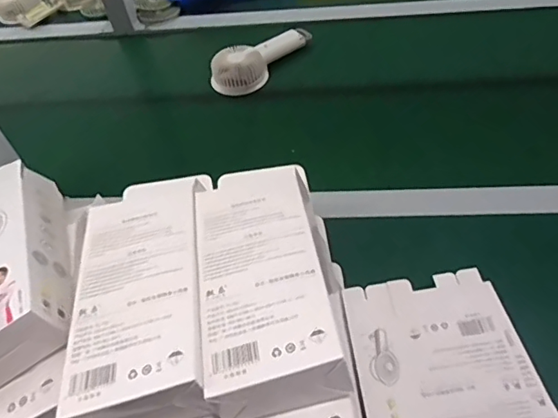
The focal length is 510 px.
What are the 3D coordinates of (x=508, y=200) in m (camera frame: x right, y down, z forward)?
(0.268, -0.011, 0.580)

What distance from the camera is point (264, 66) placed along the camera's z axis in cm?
79.3

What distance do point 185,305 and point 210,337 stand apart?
0.03 meters

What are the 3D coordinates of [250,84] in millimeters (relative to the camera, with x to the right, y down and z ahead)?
(-45, -197, 783)

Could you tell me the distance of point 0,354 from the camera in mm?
394

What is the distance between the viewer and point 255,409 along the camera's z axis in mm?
362

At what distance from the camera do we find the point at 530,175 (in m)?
0.83

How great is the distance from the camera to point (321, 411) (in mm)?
367

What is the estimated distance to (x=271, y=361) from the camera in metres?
0.35

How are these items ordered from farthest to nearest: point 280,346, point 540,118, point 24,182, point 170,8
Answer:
point 170,8 → point 540,118 → point 24,182 → point 280,346

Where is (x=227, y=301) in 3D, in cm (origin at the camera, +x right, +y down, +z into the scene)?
(-3.7, 6.7, 38.7)

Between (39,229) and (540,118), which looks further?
(540,118)

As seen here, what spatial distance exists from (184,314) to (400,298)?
0.736 ft

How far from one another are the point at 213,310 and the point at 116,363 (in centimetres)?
7.2

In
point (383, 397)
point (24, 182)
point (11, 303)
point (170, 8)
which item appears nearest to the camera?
point (11, 303)

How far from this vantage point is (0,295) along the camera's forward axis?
40.1 centimetres

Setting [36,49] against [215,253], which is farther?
[36,49]

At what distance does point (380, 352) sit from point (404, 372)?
0.03 meters

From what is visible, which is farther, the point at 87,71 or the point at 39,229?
the point at 87,71

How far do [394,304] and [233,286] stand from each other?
182mm

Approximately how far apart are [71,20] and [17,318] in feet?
2.50

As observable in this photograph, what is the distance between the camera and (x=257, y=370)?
34.7cm

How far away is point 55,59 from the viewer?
38.13 inches
